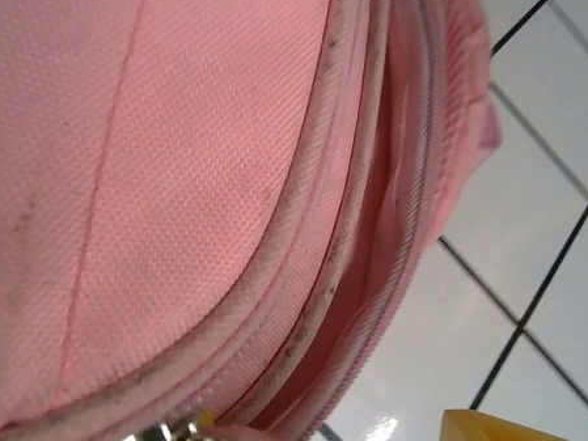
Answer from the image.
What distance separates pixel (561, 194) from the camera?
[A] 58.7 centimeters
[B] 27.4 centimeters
B
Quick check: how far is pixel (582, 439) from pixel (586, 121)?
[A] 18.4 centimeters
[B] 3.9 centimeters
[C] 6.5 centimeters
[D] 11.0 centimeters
A
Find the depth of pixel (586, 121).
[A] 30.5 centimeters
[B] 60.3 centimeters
A
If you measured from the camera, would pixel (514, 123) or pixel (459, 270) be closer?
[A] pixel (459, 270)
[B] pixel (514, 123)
A
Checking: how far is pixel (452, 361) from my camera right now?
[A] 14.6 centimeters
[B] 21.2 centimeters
B
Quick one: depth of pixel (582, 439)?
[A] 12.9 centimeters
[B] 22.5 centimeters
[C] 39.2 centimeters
B
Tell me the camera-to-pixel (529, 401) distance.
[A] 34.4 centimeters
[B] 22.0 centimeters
B
